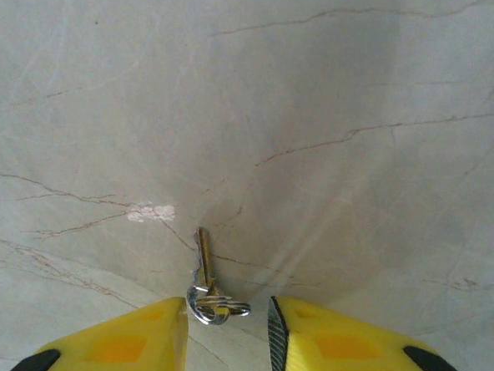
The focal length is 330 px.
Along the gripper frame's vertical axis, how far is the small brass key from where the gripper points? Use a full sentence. In the gripper's frame, the small brass key sits relative to its pointing line, up or down, at 1.8 centimetres up.
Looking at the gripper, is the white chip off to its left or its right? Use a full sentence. Relative to my fingers, the white chip is on my left.
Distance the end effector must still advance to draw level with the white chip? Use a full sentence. The forward distance from the fingertips along the gripper's axis to the white chip is 0.8 centimetres.
